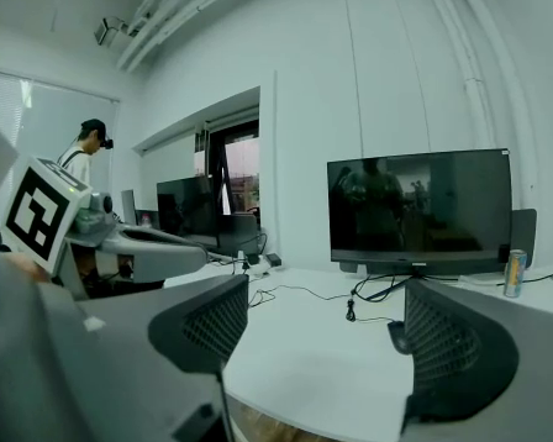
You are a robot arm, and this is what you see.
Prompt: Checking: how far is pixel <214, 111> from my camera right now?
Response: ~129.1 cm

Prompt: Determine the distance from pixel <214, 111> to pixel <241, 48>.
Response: ~51.4 cm

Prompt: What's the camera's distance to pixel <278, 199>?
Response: ~99.9 cm

